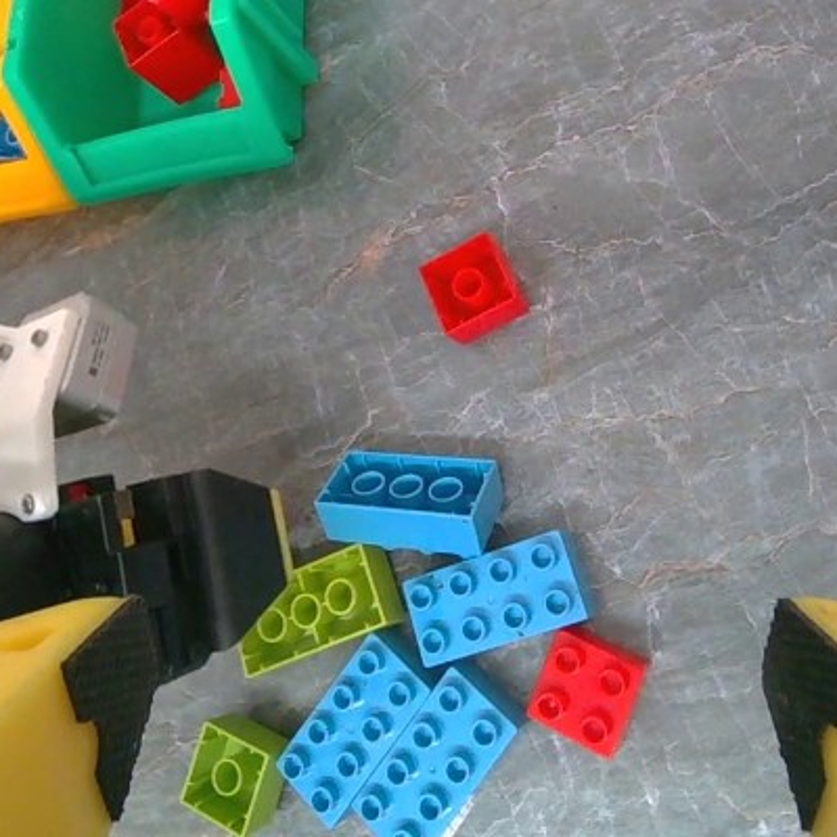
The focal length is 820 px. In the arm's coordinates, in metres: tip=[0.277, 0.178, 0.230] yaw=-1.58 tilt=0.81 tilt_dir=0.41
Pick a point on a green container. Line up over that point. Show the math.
Green container: at (174, 164)
Where the gripper would land: (698, 580)
Gap right in the picture ≈ -0.212 m
Gap up in the picture ≈ 0.181 m
Picture right, in the arm's axes = (cos(yaw), sin(yaw)) = (cos(-1.58), sin(-1.58)) = (-0.009, -1.000)
Picture up, in the arm's axes = (-sin(yaw), cos(yaw)) = (1.000, -0.009)
Move = gap right × picture right + gap up × picture up = -0.212 × (-0.009, -1.000) + 0.181 × (1.000, -0.009) = (0.183, 0.210) m
New position = tip + move = (0.277, 0.178) + (0.183, 0.210) = (0.460, 0.388) m
Length of the move = √(0.183² + 0.210²) = 0.279 m
Lined up before the move (within 0.02 m)? 0.279 ≥ 0.02, so no
